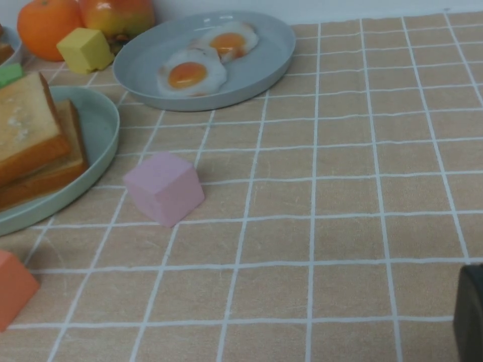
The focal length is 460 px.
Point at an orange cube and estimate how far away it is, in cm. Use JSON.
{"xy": [6, 282], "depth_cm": 26.8}
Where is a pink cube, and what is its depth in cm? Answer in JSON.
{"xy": [162, 181], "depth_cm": 30.5}
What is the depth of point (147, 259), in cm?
30.2
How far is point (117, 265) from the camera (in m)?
0.300
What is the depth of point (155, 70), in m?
0.473
